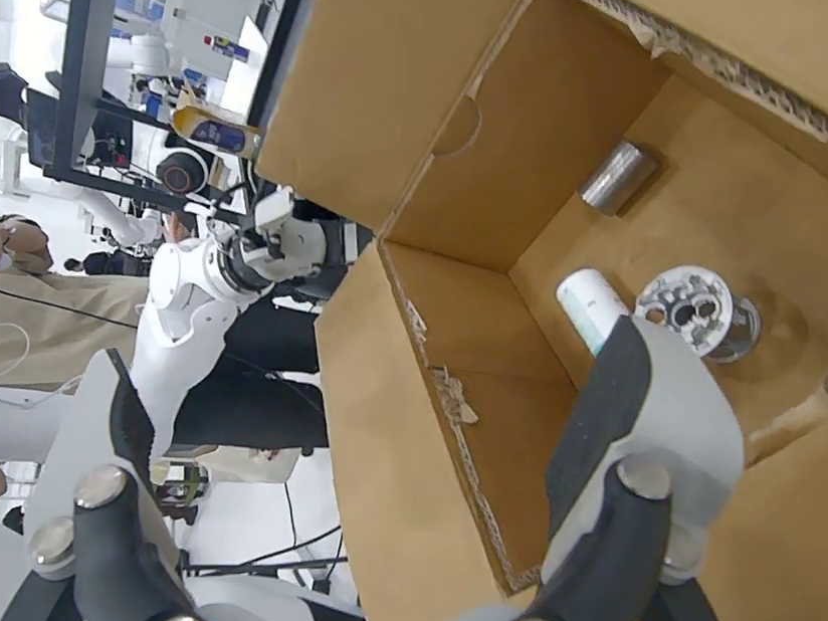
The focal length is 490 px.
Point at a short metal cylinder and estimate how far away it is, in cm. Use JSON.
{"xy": [629, 164], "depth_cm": 36.5}
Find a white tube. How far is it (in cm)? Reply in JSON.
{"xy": [584, 292], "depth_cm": 36.6}
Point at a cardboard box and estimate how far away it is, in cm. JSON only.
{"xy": [799, 2], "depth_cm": 15.8}
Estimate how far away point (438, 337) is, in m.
0.360
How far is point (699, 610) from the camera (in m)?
0.075
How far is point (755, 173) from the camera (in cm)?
30.5
